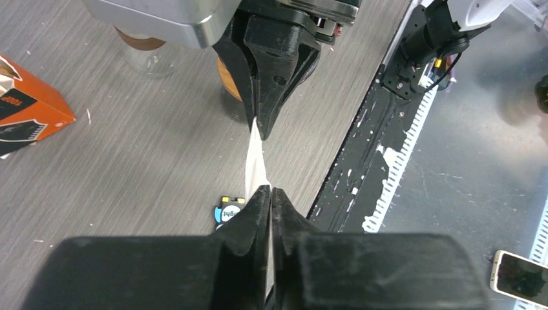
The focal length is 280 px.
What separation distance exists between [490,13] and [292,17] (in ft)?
1.346

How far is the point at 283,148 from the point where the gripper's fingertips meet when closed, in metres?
0.331

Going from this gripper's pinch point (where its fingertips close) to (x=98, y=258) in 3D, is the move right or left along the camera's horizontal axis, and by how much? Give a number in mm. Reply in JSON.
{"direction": "left", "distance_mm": 18}

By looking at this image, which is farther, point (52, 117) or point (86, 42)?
point (86, 42)

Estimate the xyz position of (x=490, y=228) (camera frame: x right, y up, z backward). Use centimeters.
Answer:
(43.4, -14.4, -55.4)

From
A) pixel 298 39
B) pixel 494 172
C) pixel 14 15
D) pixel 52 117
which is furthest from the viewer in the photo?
pixel 494 172

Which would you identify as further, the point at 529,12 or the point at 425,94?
the point at 529,12

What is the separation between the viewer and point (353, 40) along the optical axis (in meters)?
0.530

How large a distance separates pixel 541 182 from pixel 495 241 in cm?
18.0

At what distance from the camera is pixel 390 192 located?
1.683 feet

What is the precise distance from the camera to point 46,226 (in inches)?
15.32

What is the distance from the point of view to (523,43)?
623mm

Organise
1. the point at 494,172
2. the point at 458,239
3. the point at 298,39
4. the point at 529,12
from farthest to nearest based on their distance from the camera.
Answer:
the point at 529,12, the point at 494,172, the point at 458,239, the point at 298,39

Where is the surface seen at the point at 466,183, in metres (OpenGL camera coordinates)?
(0.384, -0.054, -0.552)

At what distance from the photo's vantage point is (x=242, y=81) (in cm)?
16.7

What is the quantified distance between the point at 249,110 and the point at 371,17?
47.6 cm

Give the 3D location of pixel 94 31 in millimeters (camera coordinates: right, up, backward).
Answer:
(-278, 194, -428)

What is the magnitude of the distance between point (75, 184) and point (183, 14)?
0.435 m

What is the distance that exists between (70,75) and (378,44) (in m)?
0.533

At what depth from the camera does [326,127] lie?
50.0 cm

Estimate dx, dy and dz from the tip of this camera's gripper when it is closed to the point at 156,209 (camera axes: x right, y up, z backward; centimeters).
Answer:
(-17.7, -6.3, -27.4)

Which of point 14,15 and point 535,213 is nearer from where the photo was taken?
point 14,15

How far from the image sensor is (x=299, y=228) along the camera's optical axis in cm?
8.7

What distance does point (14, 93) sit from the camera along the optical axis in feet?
0.952

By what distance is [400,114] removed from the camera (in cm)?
53.3

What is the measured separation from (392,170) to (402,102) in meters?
0.135

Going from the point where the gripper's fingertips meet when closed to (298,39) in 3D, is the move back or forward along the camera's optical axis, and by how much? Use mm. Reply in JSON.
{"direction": "back", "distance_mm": 28}
